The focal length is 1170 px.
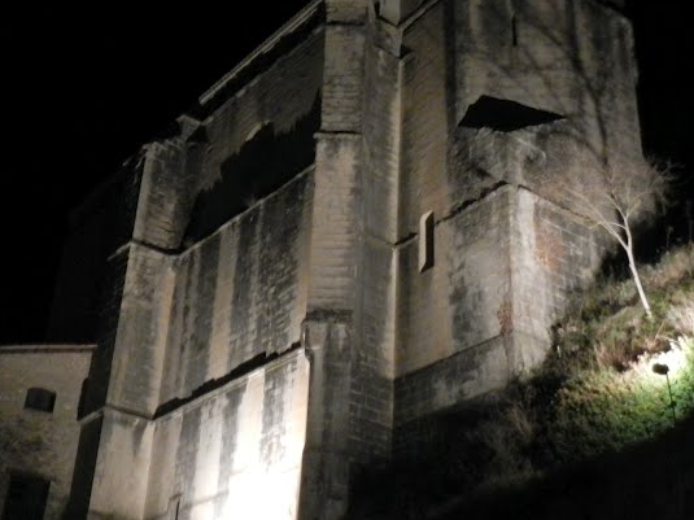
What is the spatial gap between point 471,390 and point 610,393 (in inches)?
119

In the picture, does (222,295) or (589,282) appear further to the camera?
(222,295)

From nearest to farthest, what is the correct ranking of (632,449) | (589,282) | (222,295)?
(632,449)
(589,282)
(222,295)

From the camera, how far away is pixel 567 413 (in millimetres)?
16741

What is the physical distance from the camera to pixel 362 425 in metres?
19.8

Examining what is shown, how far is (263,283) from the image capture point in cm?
2305

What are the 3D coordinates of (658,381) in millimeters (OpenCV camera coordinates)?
(4180, 1627, 16095)

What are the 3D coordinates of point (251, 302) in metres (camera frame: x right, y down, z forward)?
(-1.90, 0.84, 23.26)

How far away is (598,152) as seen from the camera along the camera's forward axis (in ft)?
71.9

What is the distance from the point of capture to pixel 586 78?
22635mm

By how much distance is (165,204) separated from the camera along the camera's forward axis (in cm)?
2726

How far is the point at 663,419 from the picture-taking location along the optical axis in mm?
15615

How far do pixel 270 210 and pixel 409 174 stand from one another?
3004 millimetres

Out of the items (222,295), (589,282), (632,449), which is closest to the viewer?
(632,449)

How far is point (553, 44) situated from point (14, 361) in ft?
44.1

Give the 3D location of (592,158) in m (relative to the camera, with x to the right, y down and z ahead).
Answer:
(4.51, -1.86, 21.66)

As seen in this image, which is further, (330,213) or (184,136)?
(184,136)

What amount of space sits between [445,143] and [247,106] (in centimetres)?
665

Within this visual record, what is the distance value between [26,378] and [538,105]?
12604 mm

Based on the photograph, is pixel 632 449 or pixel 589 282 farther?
pixel 589 282

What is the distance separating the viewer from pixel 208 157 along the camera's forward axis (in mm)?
27789

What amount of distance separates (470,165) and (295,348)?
451 centimetres

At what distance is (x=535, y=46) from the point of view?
2269 cm
